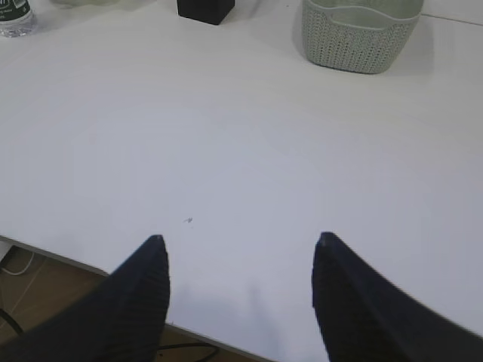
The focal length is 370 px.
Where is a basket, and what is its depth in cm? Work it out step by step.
Pixel: (361, 34)
Opposite edges: (302, 37), (409, 37)
Apparent size = 409 − 302 = 107 px
Real size ≈ 13.7 cm
Depth = focal length × real size ÷ apparent size = 370 × 13.7 ÷ 107 = 47.4 cm
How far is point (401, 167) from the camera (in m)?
0.420
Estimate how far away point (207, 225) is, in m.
0.368
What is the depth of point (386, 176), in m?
0.412
